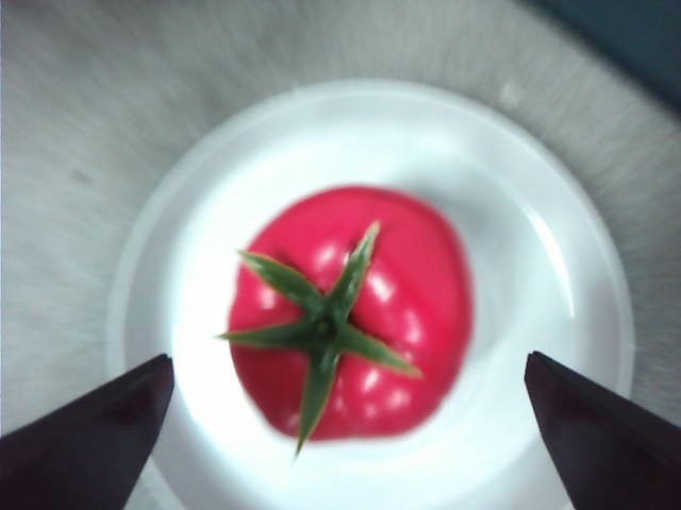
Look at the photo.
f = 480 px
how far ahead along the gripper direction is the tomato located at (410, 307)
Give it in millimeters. 10 mm.
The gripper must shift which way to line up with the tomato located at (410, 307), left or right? Right.
